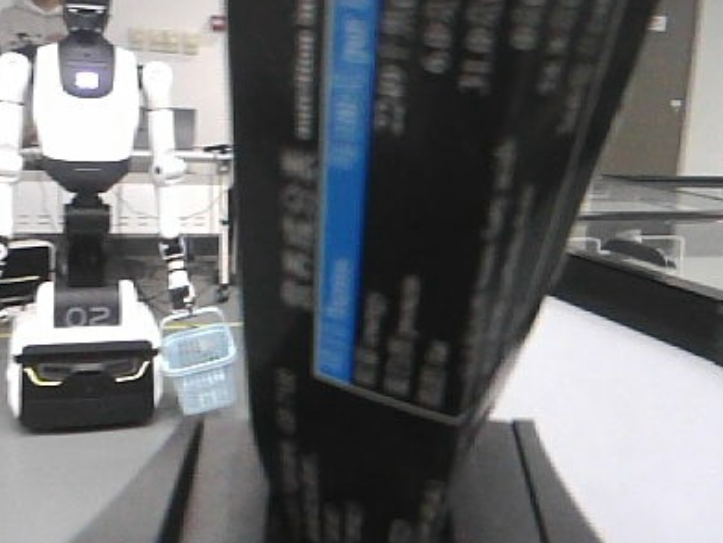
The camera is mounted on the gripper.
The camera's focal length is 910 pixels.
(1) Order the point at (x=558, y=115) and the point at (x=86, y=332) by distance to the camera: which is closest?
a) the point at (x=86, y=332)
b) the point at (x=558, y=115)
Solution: b
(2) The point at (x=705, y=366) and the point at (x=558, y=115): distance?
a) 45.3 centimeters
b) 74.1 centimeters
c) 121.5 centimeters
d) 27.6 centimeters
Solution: c
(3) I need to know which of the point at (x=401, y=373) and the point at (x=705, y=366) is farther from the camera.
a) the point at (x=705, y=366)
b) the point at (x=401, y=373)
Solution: a
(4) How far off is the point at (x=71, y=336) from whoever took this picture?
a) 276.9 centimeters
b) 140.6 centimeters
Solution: a
